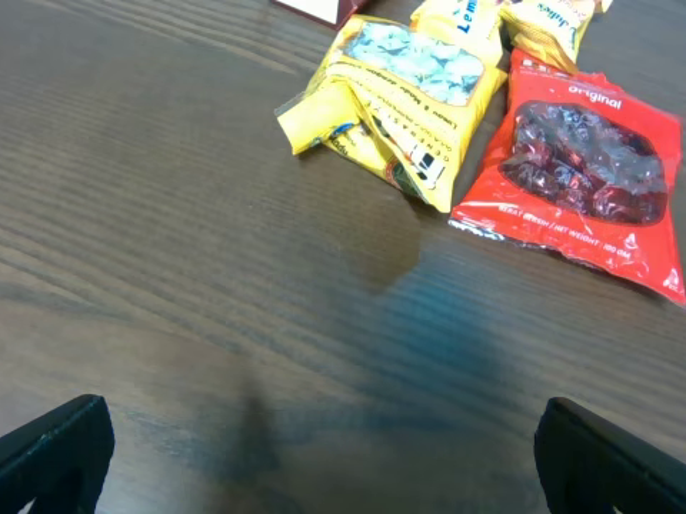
Distance from the claw tips to the red packet at <569, 193> is estimated at 19 centimetres.
You point straight at the yellow packet at <392, 104> after moving 3 centimetres right and 4 centimetres up.
To be level with the yellow packet at <392, 104>, the gripper must still advance 16 centimetres.
